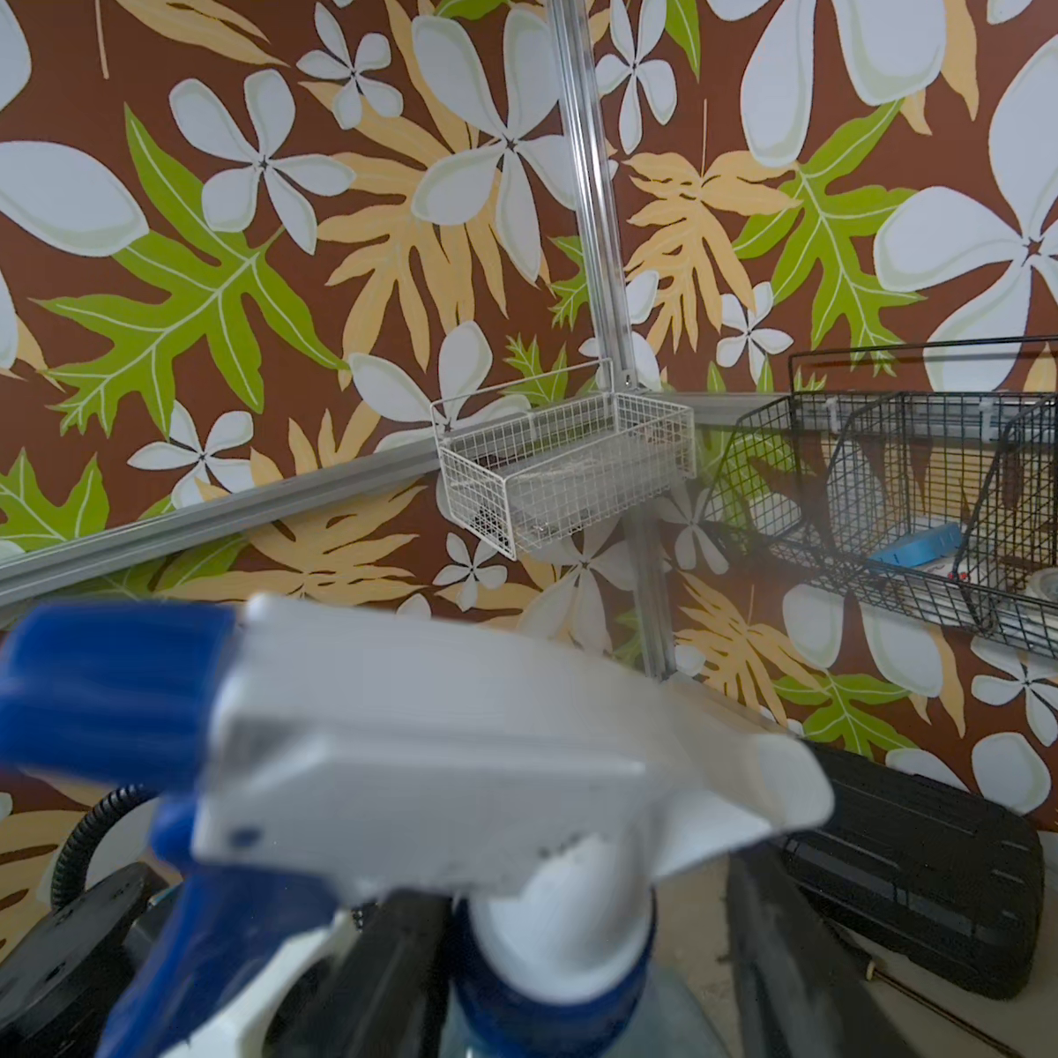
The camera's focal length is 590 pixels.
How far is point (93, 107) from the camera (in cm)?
47.6
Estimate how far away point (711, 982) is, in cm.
49.7
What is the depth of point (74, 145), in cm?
47.4
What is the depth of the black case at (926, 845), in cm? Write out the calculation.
Actual span ≈ 14.2 cm
Edges: (887, 947), (949, 786)
Span in the image = √((949 − 887)² + (947 − 786)²) = 173 px
Depth = focal length × actual span / span in the image = 590 × 14.2 / 173 = 48.4 cm
